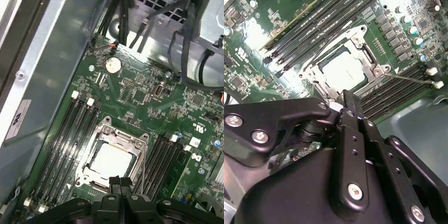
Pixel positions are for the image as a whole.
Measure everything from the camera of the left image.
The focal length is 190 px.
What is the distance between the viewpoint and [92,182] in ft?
0.81

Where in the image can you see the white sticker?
(17,119)

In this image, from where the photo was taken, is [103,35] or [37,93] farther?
[103,35]

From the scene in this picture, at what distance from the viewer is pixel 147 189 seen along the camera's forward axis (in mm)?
253

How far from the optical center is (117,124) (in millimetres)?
249

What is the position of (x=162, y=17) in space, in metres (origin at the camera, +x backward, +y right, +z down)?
(-0.255, 0.069, -0.130)

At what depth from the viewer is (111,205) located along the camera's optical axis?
0.10 meters

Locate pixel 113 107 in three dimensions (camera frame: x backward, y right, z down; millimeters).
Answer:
(-247, 3, -5)

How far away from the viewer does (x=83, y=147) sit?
9.66 inches

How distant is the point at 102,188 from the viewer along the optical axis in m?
0.25

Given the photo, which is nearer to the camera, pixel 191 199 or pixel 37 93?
pixel 37 93

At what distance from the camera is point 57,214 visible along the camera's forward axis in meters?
0.09

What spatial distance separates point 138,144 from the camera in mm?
246

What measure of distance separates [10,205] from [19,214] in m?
0.03

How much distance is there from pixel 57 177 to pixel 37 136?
72 mm

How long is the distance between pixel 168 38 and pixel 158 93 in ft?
0.28

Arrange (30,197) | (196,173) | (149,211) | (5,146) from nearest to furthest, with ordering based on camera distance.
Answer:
(149,211) → (5,146) → (30,197) → (196,173)

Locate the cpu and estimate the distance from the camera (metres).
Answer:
[110,161], 0.242 metres

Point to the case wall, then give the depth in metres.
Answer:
(54, 79), 0.173 metres

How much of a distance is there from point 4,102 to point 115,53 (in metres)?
0.18

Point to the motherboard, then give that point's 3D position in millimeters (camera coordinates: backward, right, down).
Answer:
(147, 93), at (-249, 47, -25)
